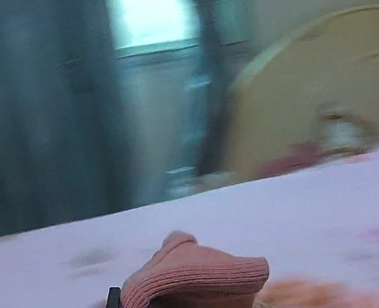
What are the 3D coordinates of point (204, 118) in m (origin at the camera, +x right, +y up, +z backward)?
(0.052, 0.121, -1.248)

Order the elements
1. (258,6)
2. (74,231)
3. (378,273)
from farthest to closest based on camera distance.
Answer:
(258,6), (74,231), (378,273)

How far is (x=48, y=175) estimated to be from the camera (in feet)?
4.064

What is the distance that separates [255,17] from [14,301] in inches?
51.37

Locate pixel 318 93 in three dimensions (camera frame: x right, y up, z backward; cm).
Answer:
(51.3, 24.7, -136.8)

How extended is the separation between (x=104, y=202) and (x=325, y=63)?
3.301ft

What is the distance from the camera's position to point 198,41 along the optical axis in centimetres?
119.8

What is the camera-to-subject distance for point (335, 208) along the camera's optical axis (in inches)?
17.78

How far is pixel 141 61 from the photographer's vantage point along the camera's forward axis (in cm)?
129.7

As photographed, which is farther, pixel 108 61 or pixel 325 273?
pixel 108 61

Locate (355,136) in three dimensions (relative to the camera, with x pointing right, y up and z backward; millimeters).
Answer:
(615, 82, -1246)

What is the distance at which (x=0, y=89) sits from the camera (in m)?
1.127

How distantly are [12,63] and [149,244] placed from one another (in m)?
0.986

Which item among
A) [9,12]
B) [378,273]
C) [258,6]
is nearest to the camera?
[378,273]

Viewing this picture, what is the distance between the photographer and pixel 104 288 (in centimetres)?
35.1

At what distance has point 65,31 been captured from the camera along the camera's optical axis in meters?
1.114

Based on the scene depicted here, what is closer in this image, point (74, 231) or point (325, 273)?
point (325, 273)

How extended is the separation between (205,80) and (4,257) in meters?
0.941

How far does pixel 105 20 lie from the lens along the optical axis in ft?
3.608

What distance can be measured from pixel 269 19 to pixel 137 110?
2.081 ft

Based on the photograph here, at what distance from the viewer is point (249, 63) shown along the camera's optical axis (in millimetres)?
1311

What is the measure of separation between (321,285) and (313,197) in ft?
0.604

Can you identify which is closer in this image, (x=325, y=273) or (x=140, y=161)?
(x=325, y=273)
